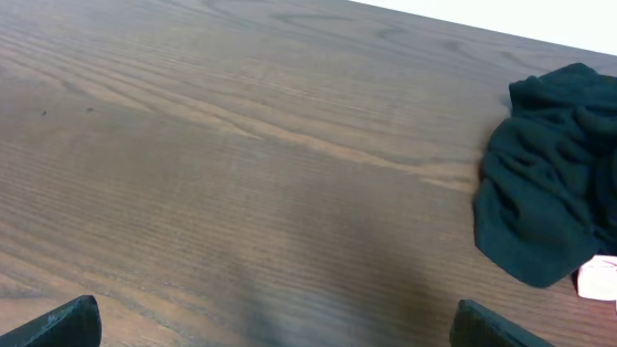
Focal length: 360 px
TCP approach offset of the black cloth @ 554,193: 16 cm
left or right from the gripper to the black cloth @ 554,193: right
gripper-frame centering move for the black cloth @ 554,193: right: 20 cm, down: 3 cm
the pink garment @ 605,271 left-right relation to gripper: right
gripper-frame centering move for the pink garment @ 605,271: right: 22 cm, down: 7 cm
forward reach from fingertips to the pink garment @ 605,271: 13 cm
